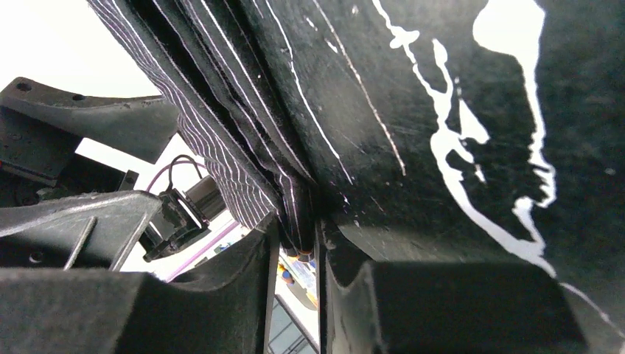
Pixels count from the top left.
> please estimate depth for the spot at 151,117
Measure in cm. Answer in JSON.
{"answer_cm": 22}
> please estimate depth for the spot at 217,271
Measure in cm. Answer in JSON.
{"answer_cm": 8}
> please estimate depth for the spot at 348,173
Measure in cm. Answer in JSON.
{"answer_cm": 10}
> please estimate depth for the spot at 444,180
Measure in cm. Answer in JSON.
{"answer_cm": 6}
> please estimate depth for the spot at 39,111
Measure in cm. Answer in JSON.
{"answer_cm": 21}
